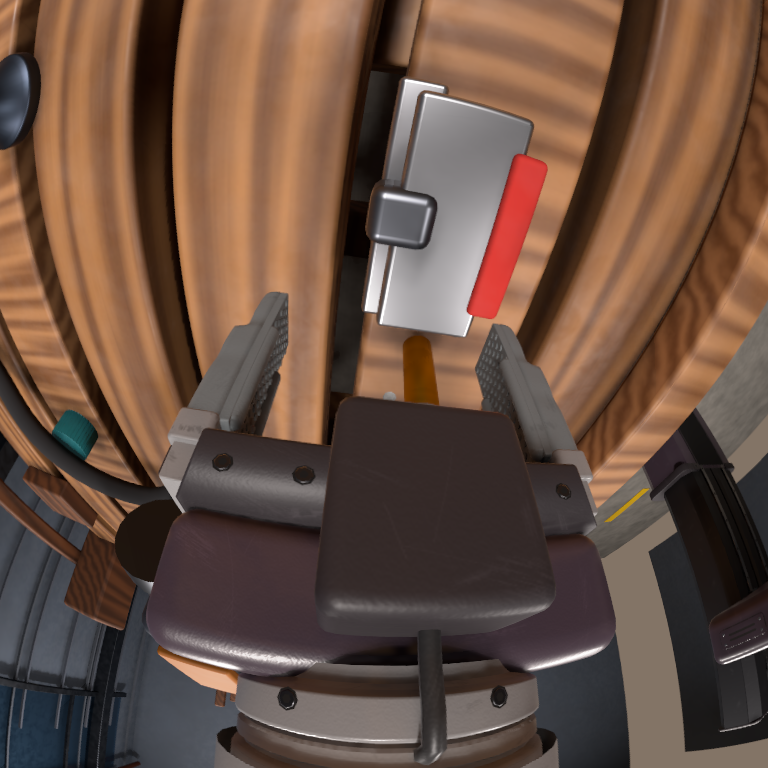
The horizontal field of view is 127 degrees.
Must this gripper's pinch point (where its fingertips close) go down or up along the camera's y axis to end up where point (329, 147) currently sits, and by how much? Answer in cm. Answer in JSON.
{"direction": "up", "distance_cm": 13.6}

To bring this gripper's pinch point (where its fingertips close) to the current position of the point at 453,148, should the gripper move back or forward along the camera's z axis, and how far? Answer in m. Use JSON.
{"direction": "back", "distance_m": 0.018}

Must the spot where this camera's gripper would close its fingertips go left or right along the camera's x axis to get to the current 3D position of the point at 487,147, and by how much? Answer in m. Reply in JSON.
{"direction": "right", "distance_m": 0.049}

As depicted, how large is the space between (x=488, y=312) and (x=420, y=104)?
0.123 m

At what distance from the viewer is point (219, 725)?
1746 millimetres

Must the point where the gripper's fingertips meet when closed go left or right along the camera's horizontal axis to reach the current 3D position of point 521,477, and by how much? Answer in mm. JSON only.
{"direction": "right", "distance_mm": 19}

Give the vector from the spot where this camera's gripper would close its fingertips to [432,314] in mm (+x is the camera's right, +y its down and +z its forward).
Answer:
(27, -18, 48)

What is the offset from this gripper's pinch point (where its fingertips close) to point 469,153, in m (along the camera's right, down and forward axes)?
(0.040, -0.089, -0.017)

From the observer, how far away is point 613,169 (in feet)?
0.631

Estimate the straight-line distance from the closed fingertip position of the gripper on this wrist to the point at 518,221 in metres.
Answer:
0.092

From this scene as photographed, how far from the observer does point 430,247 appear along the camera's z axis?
0.575 feet

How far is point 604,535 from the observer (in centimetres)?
297.0

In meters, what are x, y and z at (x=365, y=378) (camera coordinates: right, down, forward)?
(-0.018, -0.005, 0.334)

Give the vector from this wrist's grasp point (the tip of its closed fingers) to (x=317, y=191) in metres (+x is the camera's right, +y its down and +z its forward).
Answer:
(-0.049, -0.112, 0.059)

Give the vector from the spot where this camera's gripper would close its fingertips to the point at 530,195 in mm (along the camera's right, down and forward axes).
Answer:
(73, -73, -9)

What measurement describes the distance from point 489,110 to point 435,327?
0.428ft

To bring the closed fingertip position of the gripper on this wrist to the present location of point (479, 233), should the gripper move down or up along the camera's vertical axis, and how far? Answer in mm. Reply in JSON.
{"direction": "up", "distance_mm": 57}

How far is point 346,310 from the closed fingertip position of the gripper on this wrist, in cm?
117.3

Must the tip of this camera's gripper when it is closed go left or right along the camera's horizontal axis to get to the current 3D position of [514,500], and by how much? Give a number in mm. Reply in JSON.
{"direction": "right", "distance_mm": 17}

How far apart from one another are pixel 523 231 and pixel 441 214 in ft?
0.148
